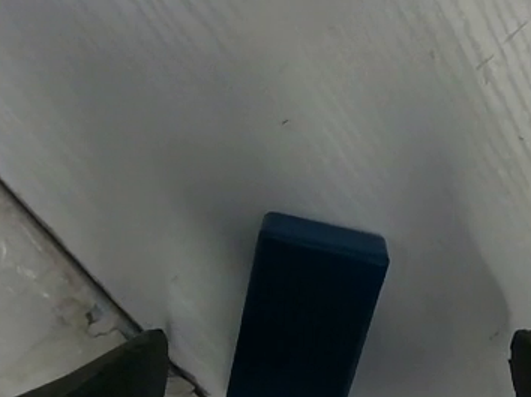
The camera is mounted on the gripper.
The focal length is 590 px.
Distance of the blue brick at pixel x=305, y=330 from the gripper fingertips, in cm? 1.6 cm.
